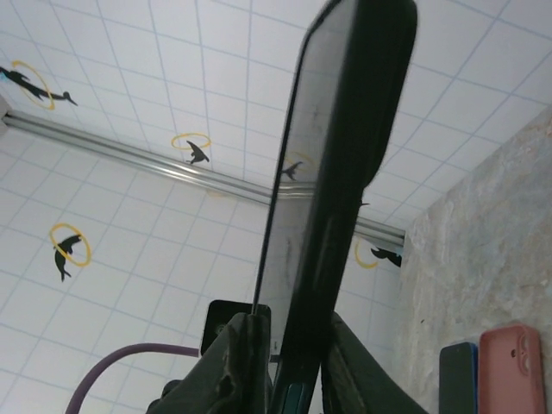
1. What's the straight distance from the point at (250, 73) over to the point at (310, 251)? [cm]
47.1 centimetres
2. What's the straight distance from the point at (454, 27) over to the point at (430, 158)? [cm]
22.1 centimetres
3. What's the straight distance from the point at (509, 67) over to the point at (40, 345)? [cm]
84.4 centimetres
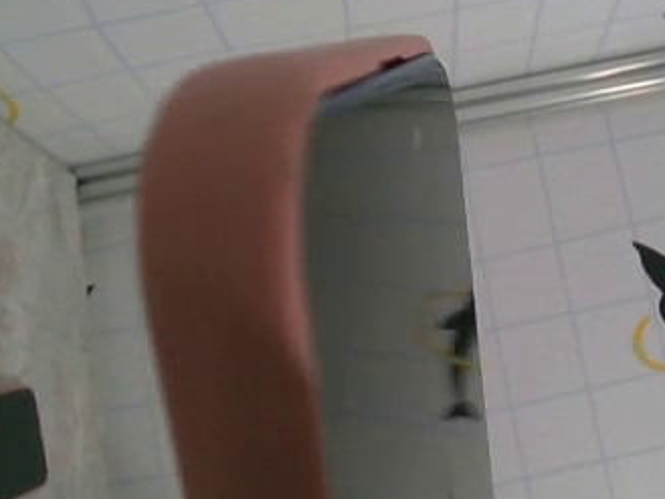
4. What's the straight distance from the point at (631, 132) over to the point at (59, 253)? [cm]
55.1 centimetres
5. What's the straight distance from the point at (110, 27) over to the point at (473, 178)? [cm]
37.1 centimetres
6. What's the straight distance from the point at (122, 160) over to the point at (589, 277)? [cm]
47.3 centimetres
